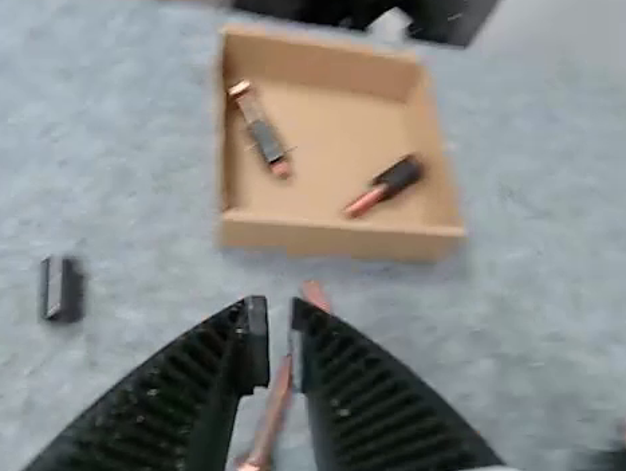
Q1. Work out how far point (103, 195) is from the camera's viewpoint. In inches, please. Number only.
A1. 15.0

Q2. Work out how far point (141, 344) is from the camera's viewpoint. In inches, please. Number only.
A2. 13.3

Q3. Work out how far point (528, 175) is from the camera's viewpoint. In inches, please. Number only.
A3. 18.4

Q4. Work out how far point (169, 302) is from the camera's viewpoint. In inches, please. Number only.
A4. 13.9

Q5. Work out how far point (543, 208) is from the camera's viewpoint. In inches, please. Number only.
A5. 17.9

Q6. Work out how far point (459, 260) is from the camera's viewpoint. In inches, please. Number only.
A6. 16.3

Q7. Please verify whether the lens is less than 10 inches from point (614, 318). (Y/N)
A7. N

